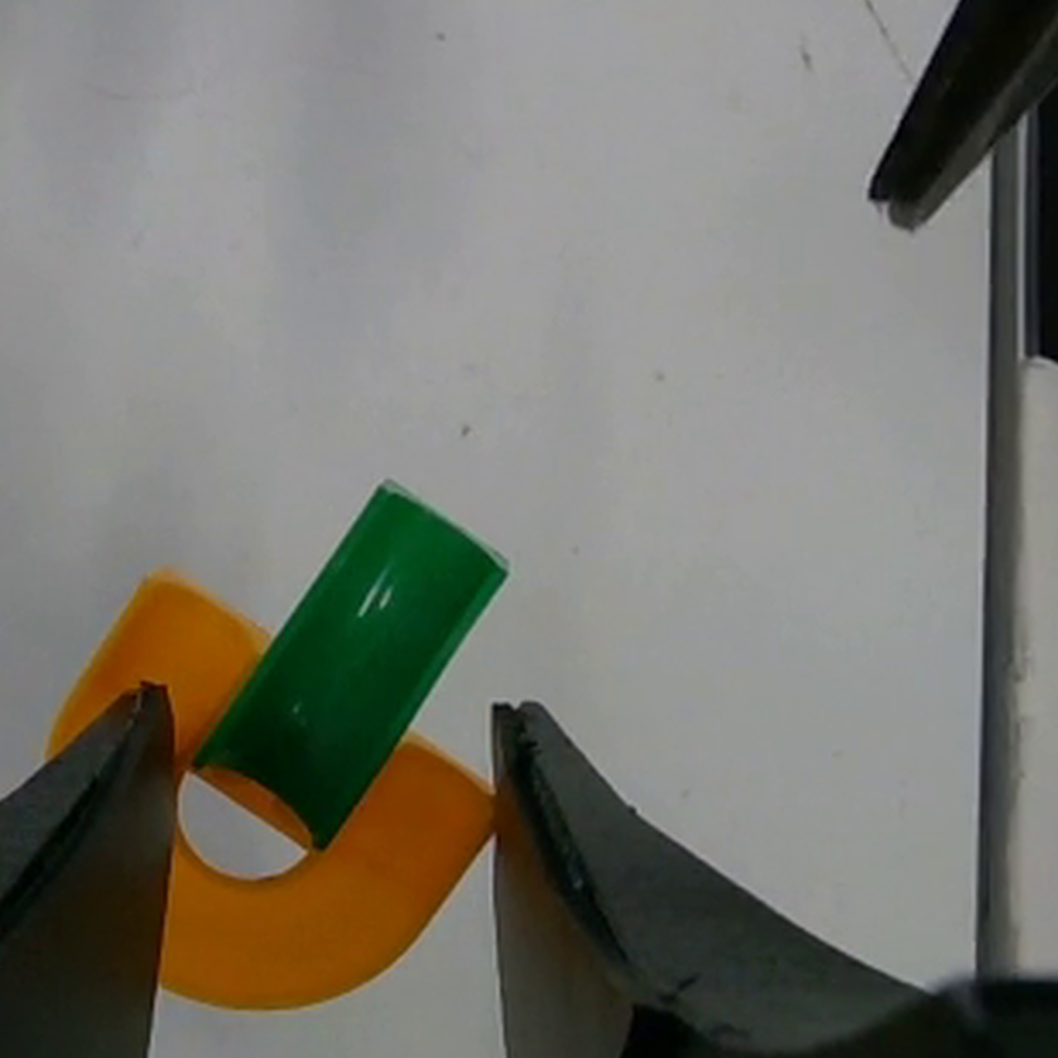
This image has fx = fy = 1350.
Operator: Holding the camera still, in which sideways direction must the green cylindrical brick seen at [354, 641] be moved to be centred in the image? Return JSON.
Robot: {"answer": "right"}
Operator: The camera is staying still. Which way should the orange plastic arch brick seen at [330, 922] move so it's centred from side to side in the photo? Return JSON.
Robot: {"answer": "right"}
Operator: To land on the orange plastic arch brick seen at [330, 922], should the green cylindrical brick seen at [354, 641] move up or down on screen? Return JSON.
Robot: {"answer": "down"}
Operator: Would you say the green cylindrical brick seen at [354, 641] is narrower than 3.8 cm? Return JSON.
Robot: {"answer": true}
